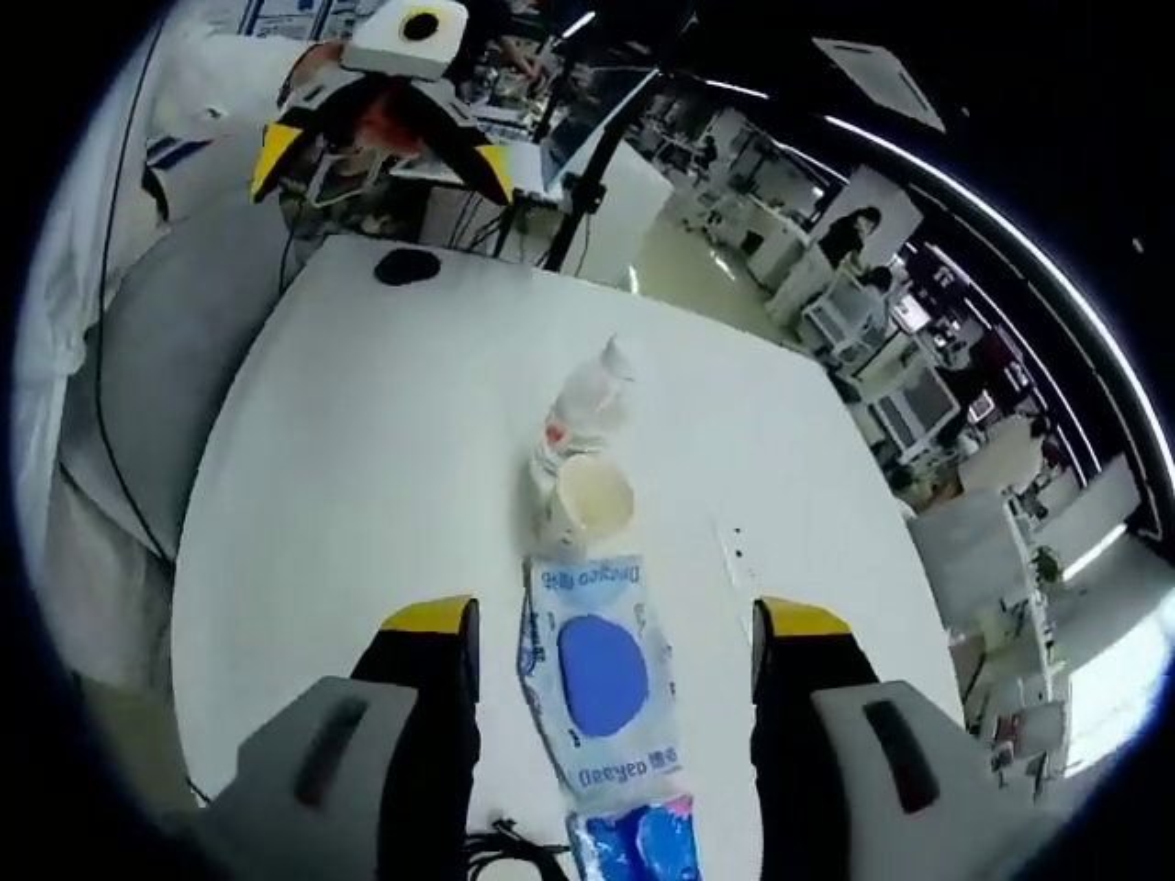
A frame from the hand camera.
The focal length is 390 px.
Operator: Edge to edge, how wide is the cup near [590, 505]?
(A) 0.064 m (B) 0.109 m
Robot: (A)
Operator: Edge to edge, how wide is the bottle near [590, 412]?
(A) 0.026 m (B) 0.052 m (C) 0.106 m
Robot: (B)
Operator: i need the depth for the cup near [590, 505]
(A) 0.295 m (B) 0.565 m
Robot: (A)
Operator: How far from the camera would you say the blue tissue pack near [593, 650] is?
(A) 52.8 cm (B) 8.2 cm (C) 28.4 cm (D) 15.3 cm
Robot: (C)
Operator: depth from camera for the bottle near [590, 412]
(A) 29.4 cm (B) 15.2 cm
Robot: (A)
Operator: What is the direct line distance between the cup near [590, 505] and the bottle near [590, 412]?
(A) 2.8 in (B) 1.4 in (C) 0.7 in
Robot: (A)
